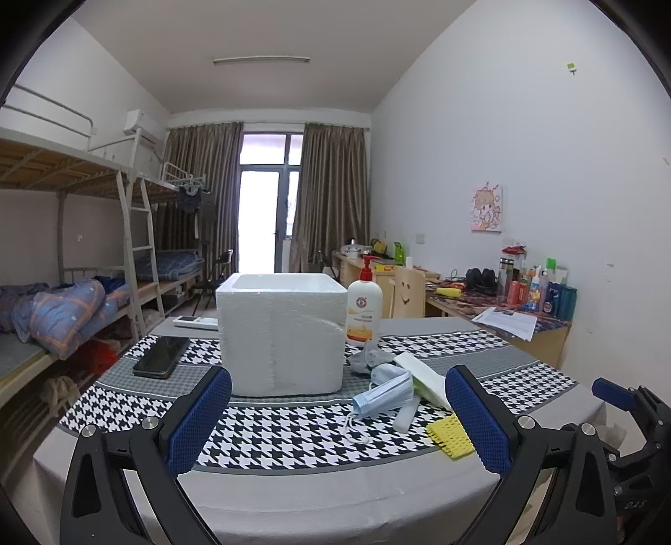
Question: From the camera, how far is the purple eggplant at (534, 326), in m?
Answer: I don't see the purple eggplant anywhere in the frame.

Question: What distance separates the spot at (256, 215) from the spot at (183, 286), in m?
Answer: About 1.55 meters apart.

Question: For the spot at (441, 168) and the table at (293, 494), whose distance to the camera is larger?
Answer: My answer is the spot at (441, 168).

